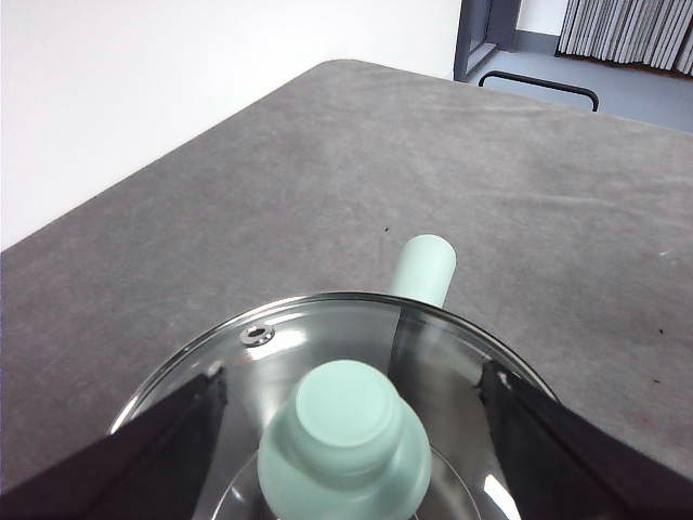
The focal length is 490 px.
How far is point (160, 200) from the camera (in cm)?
50.7
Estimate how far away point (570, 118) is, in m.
0.653
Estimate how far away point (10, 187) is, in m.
0.439
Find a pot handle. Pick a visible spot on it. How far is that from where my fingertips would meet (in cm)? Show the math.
Where the fingertips would meet: at (358, 378), depth ≈ 12.3 cm
Pot handle: at (427, 262), depth ≈ 26.3 cm
Ahead = object depth - fingertip depth = 26.3 - 12.3 = 14.0 cm
Right of the fingertips ≈ 3.8 cm
Down from the fingertips ≈ -2.8 cm
Straight-line distance = √(ahead² + right² + down²) = √(14.0² + 3.8² + (-2.8)²) = 14.8 cm
